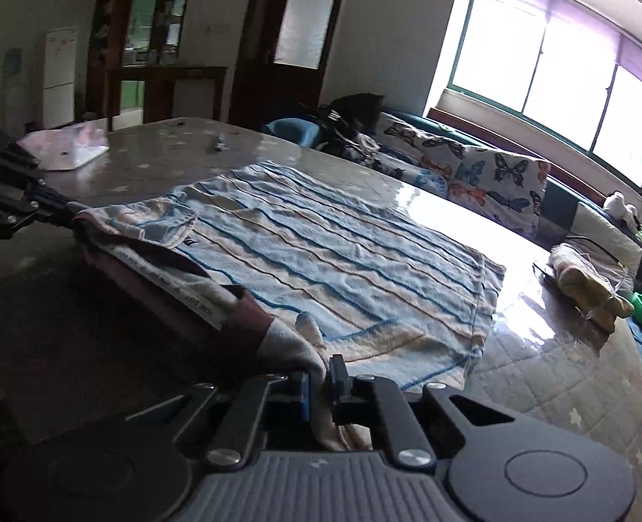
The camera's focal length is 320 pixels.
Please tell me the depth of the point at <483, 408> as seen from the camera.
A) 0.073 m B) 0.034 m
A) 0.073 m
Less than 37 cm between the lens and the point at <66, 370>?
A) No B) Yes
B) Yes
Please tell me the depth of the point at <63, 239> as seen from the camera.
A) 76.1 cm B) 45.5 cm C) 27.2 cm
C) 27.2 cm
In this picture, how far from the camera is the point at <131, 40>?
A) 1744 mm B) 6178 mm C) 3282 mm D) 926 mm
C) 3282 mm
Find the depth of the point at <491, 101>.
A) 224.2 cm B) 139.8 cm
A) 224.2 cm
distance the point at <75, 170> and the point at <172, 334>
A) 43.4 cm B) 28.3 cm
A) 43.4 cm
